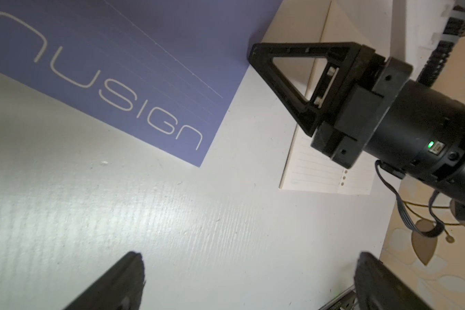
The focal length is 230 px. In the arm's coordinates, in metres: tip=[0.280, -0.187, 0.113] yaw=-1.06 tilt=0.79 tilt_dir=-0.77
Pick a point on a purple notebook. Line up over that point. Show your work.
Purple notebook: pixel (121, 19)
Spot straight below the gripper: (155, 181)
Error right in the picture ≈ -0.008 m
Error up in the picture ≈ 0.100 m
Picture right, in the arm's axes = (cos(yaw), sin(yaw)) = (cos(-1.06), sin(-1.06)) = (0.489, -0.872)
Picture up, in the arm's axes = (-sin(yaw), cos(yaw)) = (0.872, 0.489)
Move = error right × picture right + error up × picture up = -0.008 × (0.489, -0.872) + 0.100 × (0.872, 0.489) = (0.083, 0.056) m
Goal = tip + move = (0.280, -0.187) + (0.083, 0.056) = (0.363, -0.131) m
Length of the move = √(0.083² + 0.056²) = 0.100 m
Lined up before the move (within 0.02 m)? 0.100 ≥ 0.02, so no
